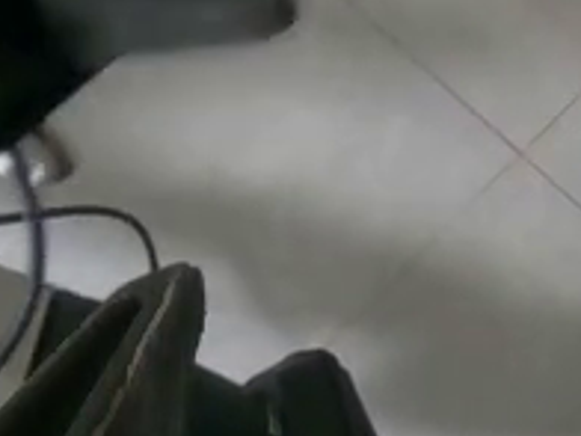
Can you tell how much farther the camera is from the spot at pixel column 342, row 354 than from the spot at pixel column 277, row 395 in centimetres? 11.3
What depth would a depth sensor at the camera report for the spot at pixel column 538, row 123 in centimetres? 64.5
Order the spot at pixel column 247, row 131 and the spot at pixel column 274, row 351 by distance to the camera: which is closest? spot at pixel column 247, row 131
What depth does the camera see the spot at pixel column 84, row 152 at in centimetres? 64.5
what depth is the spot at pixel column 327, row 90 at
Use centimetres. 62.2
